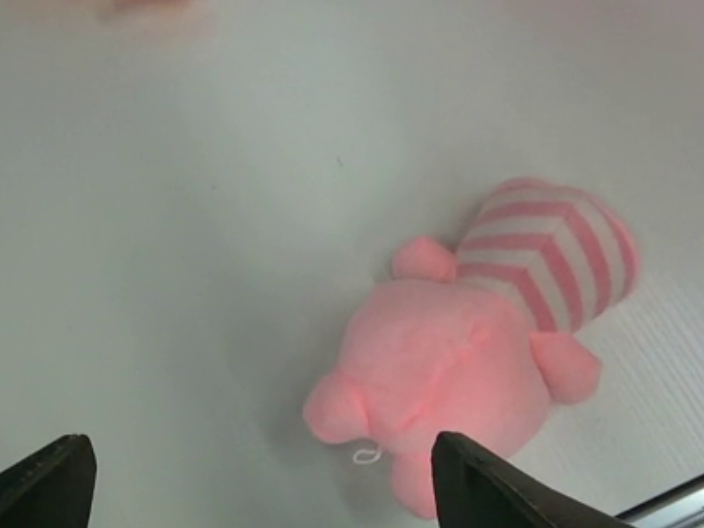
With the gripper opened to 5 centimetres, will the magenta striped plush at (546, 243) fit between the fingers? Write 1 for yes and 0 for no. 0
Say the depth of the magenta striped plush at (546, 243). 34.5 centimetres
